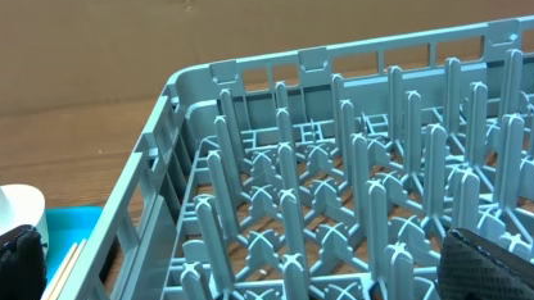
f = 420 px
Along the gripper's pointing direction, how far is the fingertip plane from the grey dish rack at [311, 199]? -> 9.1 in
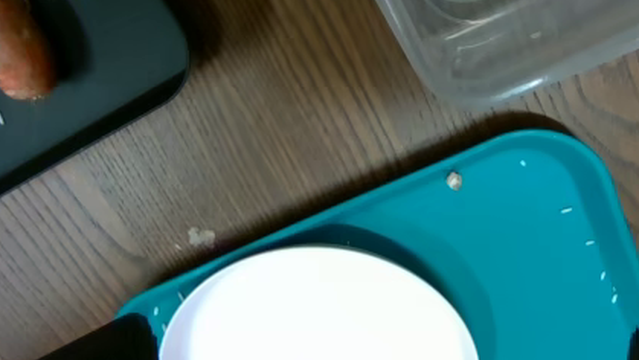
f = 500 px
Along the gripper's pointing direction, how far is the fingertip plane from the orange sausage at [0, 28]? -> 5.9 in
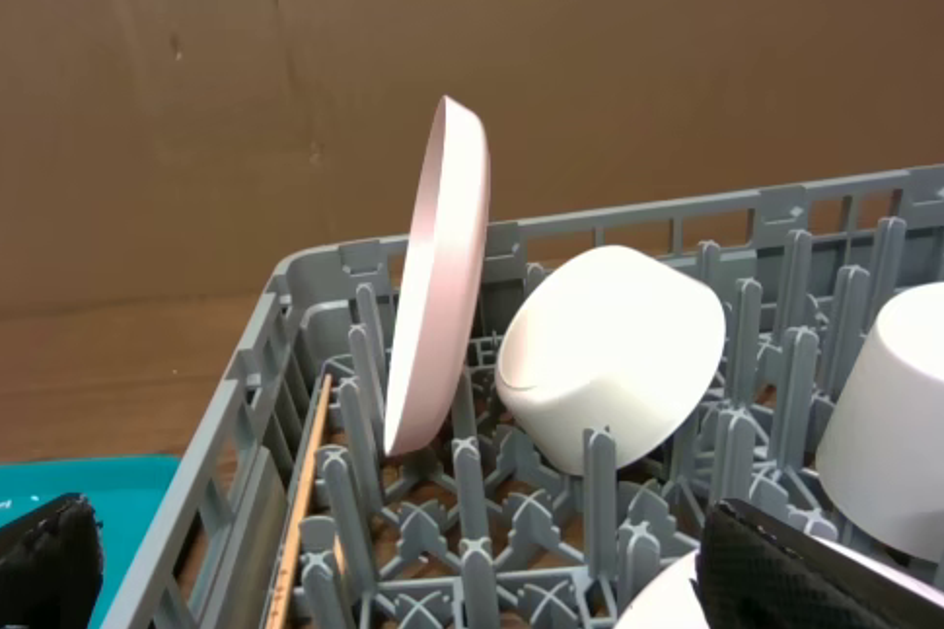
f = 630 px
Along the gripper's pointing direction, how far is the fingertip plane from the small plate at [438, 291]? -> 5.9 in
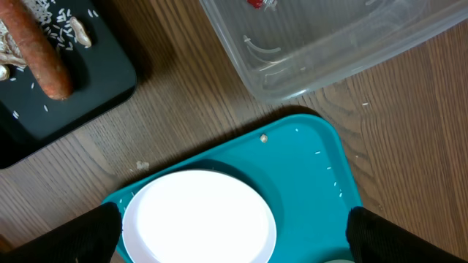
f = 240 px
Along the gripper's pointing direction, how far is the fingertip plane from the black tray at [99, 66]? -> 6.8 in
